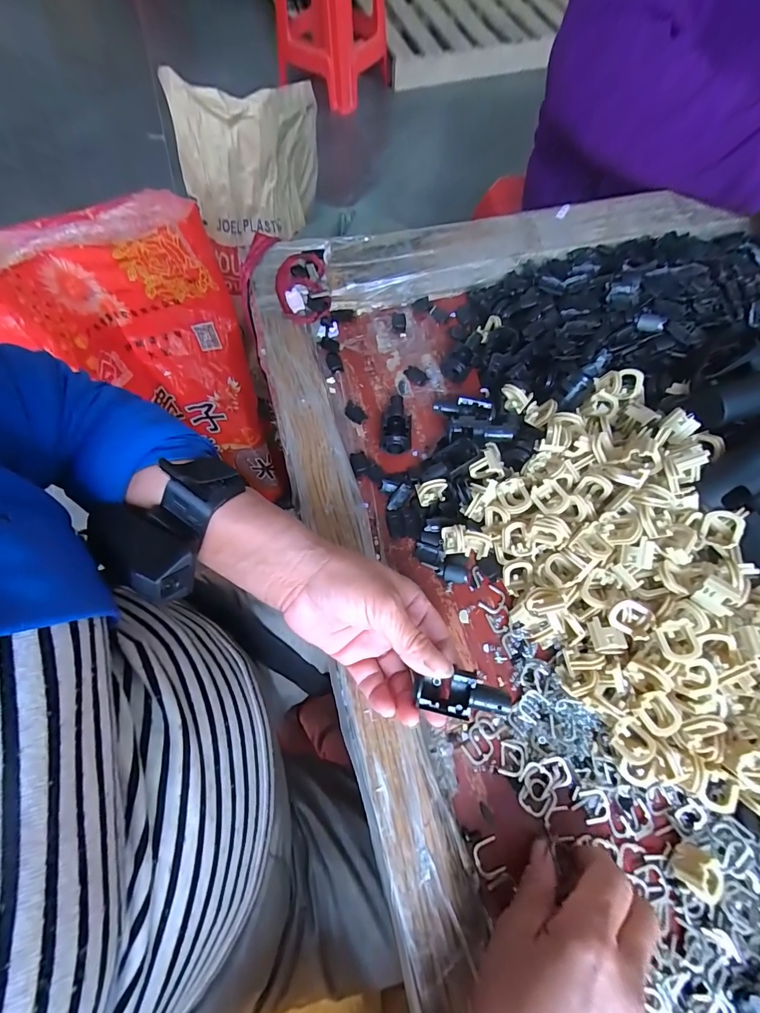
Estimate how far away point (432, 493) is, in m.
0.317
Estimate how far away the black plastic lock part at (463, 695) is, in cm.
22.8
